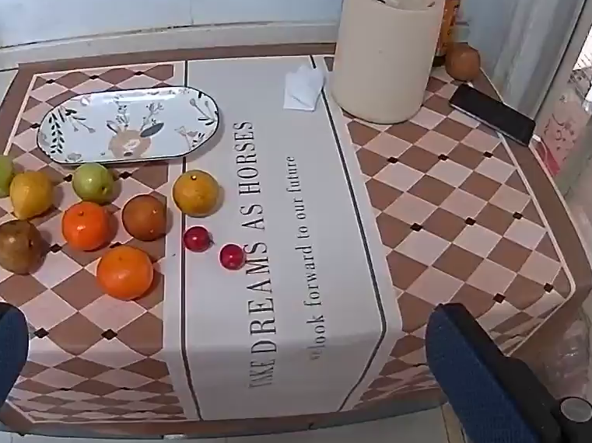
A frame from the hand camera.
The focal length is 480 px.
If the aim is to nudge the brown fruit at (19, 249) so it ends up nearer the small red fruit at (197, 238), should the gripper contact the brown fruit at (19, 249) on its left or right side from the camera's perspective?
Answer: Left.
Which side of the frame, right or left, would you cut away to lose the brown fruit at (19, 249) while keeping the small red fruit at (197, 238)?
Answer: Left.
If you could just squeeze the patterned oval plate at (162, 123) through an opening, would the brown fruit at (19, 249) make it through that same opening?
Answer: Yes.
